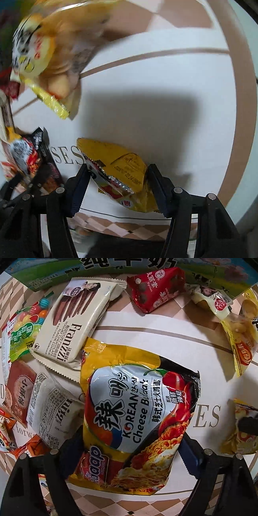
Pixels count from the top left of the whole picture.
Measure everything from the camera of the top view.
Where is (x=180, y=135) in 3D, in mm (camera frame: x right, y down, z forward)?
(42, 5, 93)

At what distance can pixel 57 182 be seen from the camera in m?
0.151

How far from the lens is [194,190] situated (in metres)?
0.111

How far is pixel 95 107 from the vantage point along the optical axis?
9.7 cm

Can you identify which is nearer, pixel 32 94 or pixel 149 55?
pixel 149 55

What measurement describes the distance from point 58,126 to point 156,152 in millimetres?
102

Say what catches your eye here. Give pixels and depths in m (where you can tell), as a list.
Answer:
- noodle packet (26, 155)
- small yellow packet (119, 175): 0.084 m

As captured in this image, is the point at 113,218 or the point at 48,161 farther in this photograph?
the point at 113,218

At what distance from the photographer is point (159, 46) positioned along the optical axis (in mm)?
70

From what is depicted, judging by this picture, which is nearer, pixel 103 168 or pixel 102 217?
pixel 103 168

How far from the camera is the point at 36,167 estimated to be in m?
0.134

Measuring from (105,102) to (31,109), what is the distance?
0.325 ft

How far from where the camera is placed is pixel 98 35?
0.239 ft

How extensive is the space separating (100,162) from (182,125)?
6.9cm

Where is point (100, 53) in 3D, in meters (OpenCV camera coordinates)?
(-0.021, -0.059, 0.080)

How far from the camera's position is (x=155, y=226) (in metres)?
0.154

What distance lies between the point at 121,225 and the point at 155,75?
232mm

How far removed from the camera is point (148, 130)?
0.097 meters
